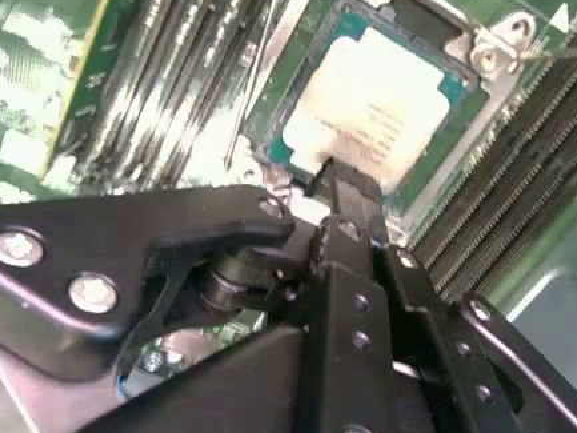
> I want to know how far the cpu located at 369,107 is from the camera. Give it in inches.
6.6 in.
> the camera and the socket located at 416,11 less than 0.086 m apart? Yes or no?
No.
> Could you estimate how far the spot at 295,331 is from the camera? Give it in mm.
90 mm.
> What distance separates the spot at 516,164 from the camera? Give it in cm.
18.3 cm.
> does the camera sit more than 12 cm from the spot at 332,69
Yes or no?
Yes.
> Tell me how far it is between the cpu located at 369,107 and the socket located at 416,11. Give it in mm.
32 mm.
